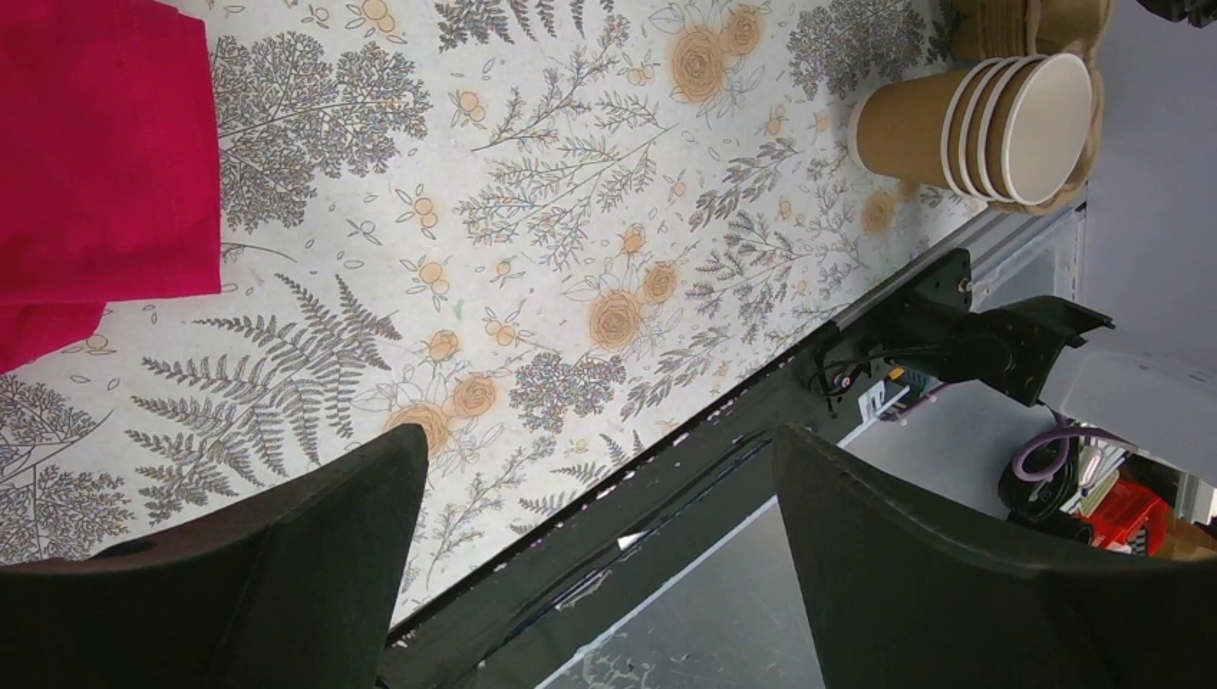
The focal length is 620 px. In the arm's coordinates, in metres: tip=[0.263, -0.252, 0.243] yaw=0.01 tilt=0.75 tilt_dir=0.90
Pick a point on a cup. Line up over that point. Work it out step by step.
Cup: pixel (1036, 129)
Going straight down, the gripper lands at: (394, 272)
Offset right in the image ≈ 0.358 m
Offset up in the image ≈ 0.077 m
Image right, in the arm's axes = (cos(yaw), sin(yaw)) = (cos(0.01), sin(0.01)) = (1.000, 0.010)
Image up, in the arm's axes = (-sin(yaw), cos(yaw)) = (-0.010, 1.000)
Move = offset right × image right + offset up × image up = 0.358 × (1.000, 0.010) + 0.077 × (-0.010, 1.000) = (0.357, 0.081) m
Target = tip + move = (0.263, -0.252) + (0.357, 0.081) = (0.620, -0.171) m
Distance to move = √(0.357² + 0.081²) = 0.366 m
Lined up to begin with (within 0.02 m)? 0.366 ≥ 0.02, so no
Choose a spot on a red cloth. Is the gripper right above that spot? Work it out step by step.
Red cloth: pixel (108, 114)
Going straight down, the gripper lands at: (394, 272)
Offset right in the image ≈ -0.109 m
Offset up in the image ≈ 0.078 m
Image right, in the arm's axes = (cos(yaw), sin(yaw)) = (cos(0.01), sin(0.01)) = (1.000, 0.010)
Image up, in the arm's axes = (-sin(yaw), cos(yaw)) = (-0.010, 1.000)
Move = offset right × image right + offset up × image up = -0.109 × (1.000, 0.010) + 0.078 × (-0.010, 1.000) = (-0.110, 0.077) m
Target = tip + move = (0.263, -0.252) + (-0.110, 0.077) = (0.153, -0.175) m
Distance to move = √((-0.110)² + 0.077²) = 0.134 m
Lined up (within 0.02 m)? 0.134 ≥ 0.02, so no
